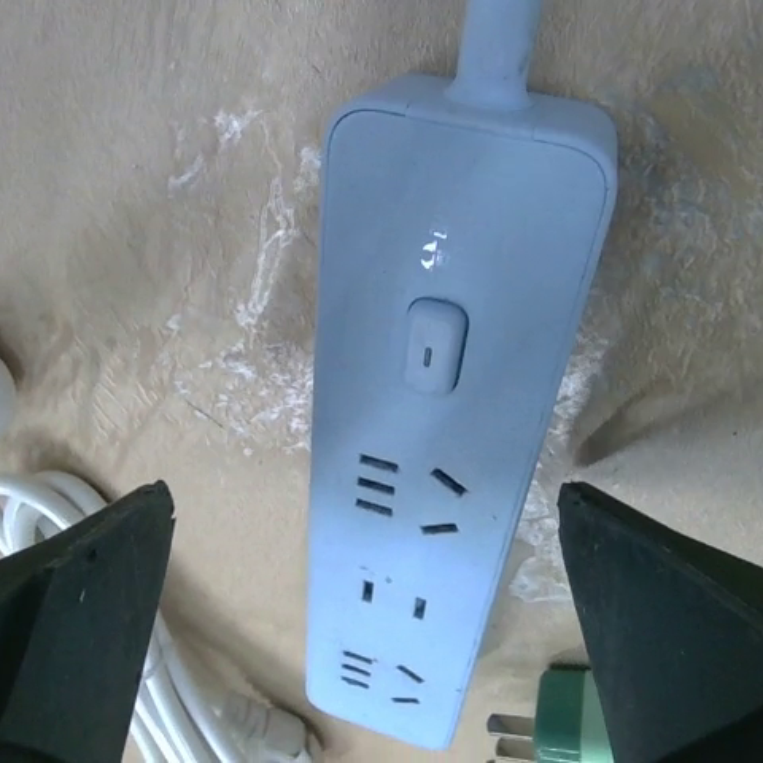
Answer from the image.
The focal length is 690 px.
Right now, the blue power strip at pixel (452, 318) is 5.3 cm from the gripper tips.
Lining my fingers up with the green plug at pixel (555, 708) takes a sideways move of 5.1 cm right.
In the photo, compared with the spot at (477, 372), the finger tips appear lower.
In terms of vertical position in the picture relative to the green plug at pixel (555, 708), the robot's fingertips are further up.
